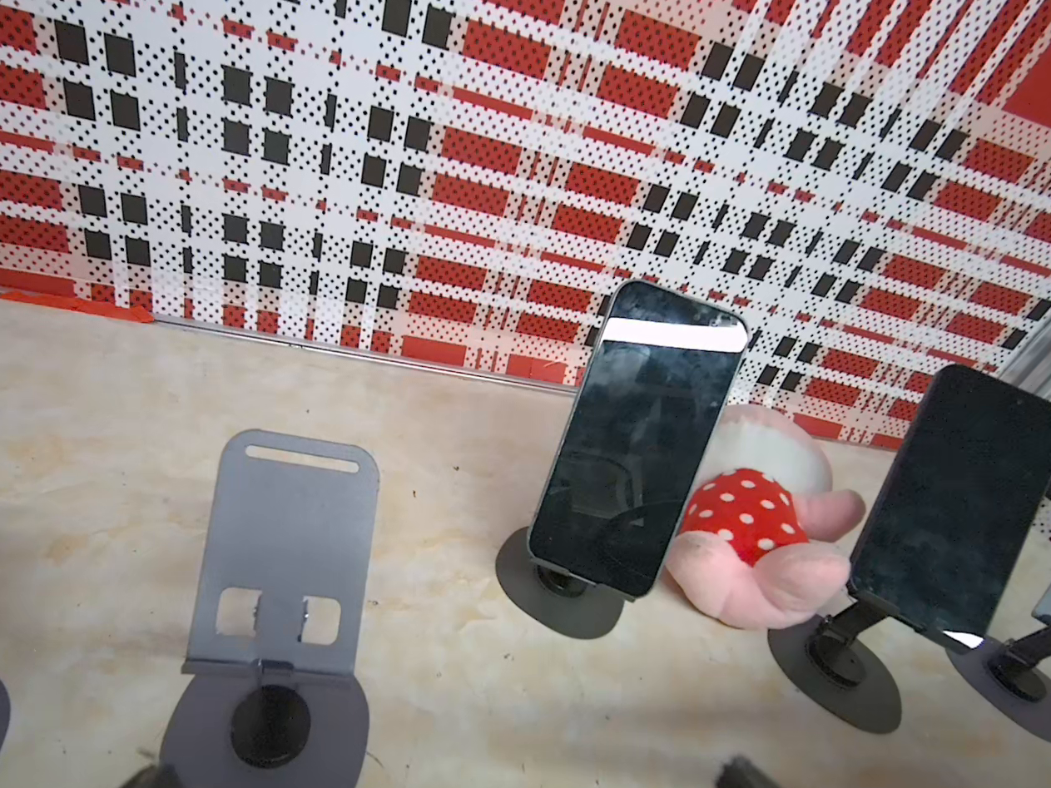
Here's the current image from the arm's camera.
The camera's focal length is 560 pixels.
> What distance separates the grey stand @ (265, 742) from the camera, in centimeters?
~24 centimeters
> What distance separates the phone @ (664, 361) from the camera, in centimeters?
~29 centimeters
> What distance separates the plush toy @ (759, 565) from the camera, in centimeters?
~33 centimeters
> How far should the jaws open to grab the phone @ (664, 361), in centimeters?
~7 centimeters
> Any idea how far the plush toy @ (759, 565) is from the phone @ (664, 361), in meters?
~0.13 meters
